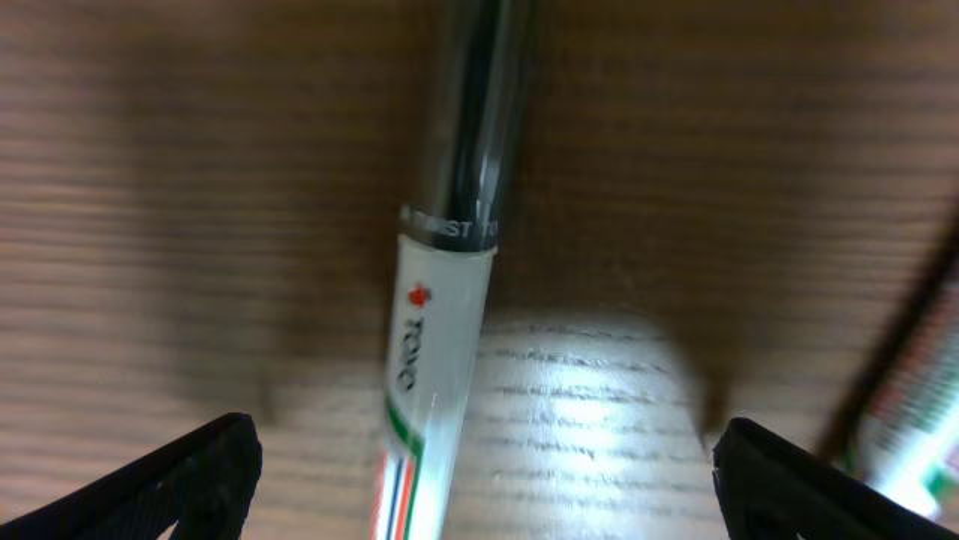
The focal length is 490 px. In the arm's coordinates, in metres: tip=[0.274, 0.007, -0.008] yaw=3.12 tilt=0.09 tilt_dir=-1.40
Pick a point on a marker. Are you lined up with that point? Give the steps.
Marker: pixel (451, 212)
Spot straight below the gripper: (479, 427)
Offset right in the picture: about -0.005 m
Offset up in the picture: about 0.047 m
Picture right, in the arm's axes = (cos(yaw), sin(yaw)) = (cos(3.12), sin(3.12)) = (-1.000, 0.022)
Picture up, in the arm's axes = (-sin(yaw), cos(yaw)) = (-0.022, -1.000)
Move = offset right * picture right + offset up * picture up = -0.005 * (-1.000, 0.022) + 0.047 * (-0.022, -1.000) = (0.004, -0.047) m
Goal = tip + move = (0.274, 0.007) + (0.004, -0.047) = (0.278, -0.040) m
Distance to move = sqrt(0.004^2 + (-0.047)^2) = 0.047 m
Lined up (within 0.02 m)? 0.047 >= 0.02, so no
